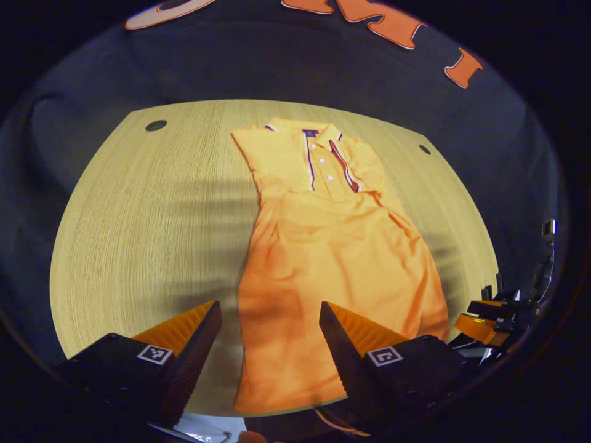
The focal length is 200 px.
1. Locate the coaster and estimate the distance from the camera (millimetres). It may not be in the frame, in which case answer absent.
absent
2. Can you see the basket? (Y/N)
N
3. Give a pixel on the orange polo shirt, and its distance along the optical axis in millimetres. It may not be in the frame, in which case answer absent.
(338, 258), 265 mm
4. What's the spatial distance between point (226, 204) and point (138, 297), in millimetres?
Best guess: 196 mm.
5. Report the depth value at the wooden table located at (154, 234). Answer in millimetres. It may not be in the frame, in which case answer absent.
Estimated at 219 mm.
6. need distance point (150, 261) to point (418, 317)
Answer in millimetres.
I'd say 408 mm.
